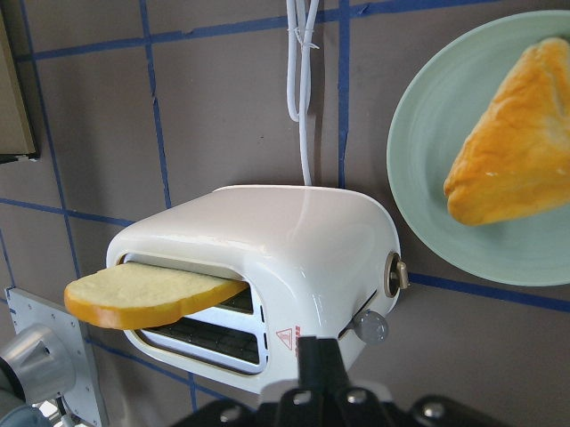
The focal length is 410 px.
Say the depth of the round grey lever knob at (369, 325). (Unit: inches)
About 10.8 in.
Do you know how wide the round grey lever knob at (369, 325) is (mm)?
About 25 mm.
